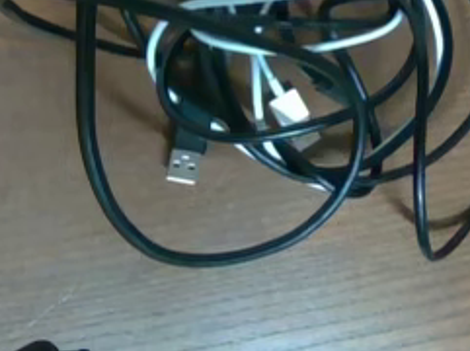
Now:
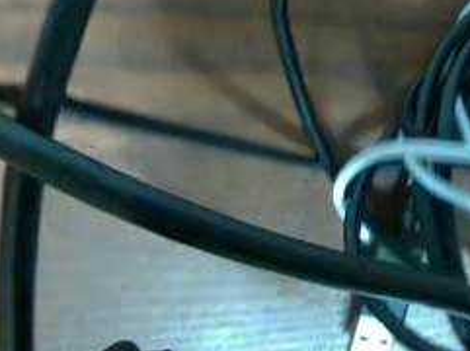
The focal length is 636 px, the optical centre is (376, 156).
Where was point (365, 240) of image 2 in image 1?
[173, 100]
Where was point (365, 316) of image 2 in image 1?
[179, 151]
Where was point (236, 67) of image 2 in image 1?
out of view
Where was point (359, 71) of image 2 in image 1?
out of view
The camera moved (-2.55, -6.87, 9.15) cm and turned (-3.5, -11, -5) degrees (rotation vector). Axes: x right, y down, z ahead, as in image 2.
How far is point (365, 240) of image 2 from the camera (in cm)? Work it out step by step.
In image 1: (173, 100)
Lens distortion: small
Without the rotation = (173, 100) rotated by (3.5, 11, 5) degrees = (307, 52)
Shift in y = 52 - 240 = -188 px
Pixels from centre = 52 - 156 = -104 px
Depth = (focal length · move down - pixels from centre · move ahead) / shift = (636 · (-6.87) - (-104) · 9.15) / (-188) = (-4369.32 - (-951.6)) / (-188) = -3417.72 / (-188) = 18.2 cm
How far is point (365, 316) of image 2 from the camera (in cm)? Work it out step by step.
In image 1: (179, 151)
Lens distortion: small
Without the rotation = (179, 151) rotated by (3.5, 11, 5) degrees = (309, 102)
Shift in y = 102 - 316 = -214 px
Pixels from centre = 102 - 156 = -54 px
Depth = (focal length · move down - pixels from centre · move ahead) / shift = (636 · (-6.87) - (-54) · 9.15) / (-214) = (-4369.32 - (-494.1)) / (-214) = -3875.22 / (-214) = 18.1 cm
